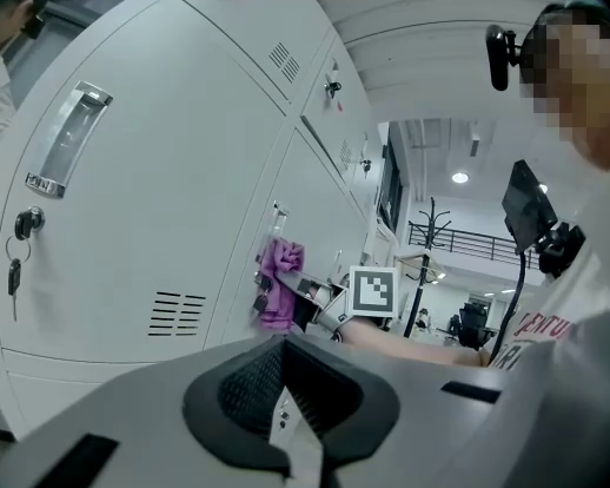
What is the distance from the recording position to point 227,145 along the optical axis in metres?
0.20

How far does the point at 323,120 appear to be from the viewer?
0.36m

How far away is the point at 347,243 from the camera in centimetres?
60.9

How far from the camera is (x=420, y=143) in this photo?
3768mm

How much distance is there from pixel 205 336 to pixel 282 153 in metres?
0.32

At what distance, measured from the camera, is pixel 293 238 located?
0.35 m

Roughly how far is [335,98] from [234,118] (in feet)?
1.09

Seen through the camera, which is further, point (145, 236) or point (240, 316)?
point (240, 316)

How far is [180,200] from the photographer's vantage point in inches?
6.55

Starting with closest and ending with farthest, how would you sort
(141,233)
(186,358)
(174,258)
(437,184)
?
(186,358) < (141,233) < (174,258) < (437,184)

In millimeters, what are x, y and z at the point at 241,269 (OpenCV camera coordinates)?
(-95, 39, 257)

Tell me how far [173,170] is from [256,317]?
10.45 inches

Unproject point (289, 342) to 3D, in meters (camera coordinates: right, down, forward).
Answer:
(-0.008, 0.058, 0.095)

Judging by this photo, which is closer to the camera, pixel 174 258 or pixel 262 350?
pixel 262 350

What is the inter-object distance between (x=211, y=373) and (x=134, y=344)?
18.4 cm

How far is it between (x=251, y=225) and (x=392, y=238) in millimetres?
1570

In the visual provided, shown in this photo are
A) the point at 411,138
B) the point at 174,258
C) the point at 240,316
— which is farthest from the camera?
the point at 411,138

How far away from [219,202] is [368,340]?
0.878 ft

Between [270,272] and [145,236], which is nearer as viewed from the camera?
[145,236]

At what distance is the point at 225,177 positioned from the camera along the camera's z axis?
0.21 meters

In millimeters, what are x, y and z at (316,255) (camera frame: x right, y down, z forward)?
(28, 27, 437)

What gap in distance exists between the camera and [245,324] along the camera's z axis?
28.1 centimetres

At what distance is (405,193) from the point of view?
17.184ft
